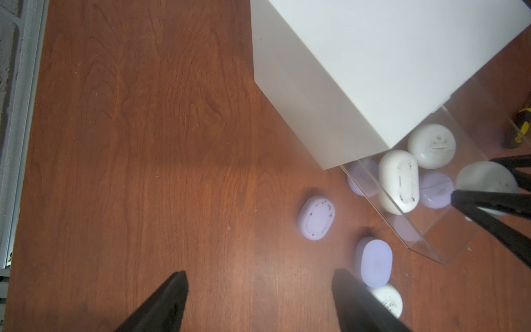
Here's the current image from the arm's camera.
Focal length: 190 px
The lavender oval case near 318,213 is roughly 0.04 m across.
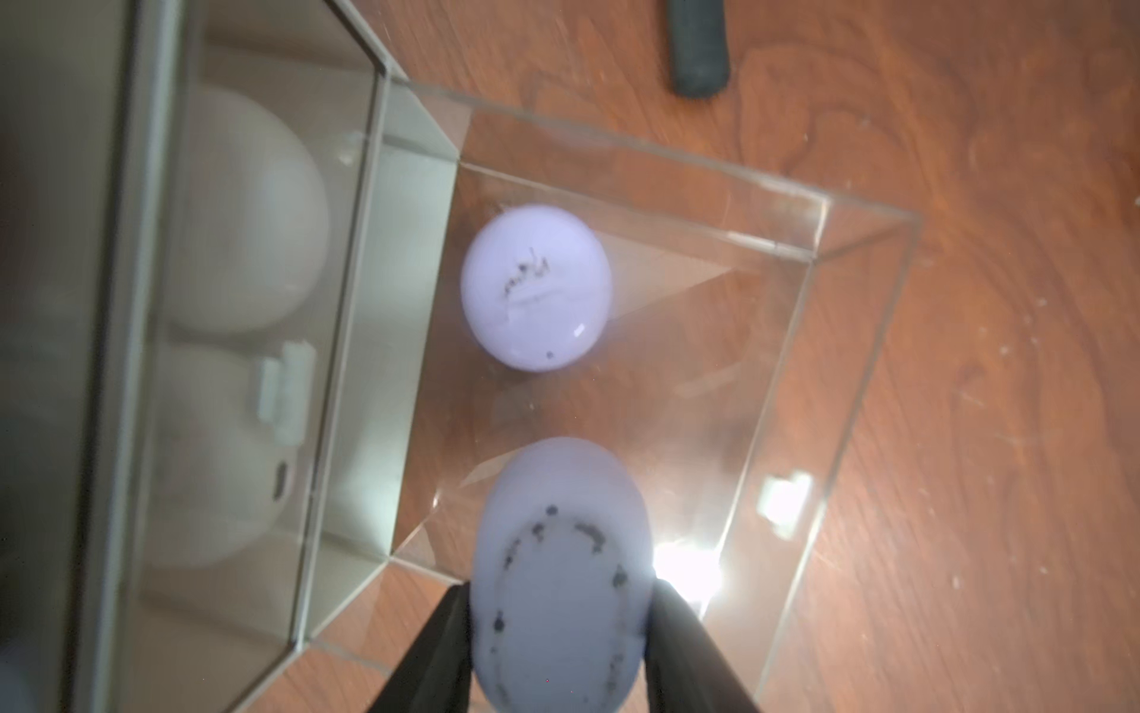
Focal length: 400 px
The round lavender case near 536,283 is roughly 0.05 m across.
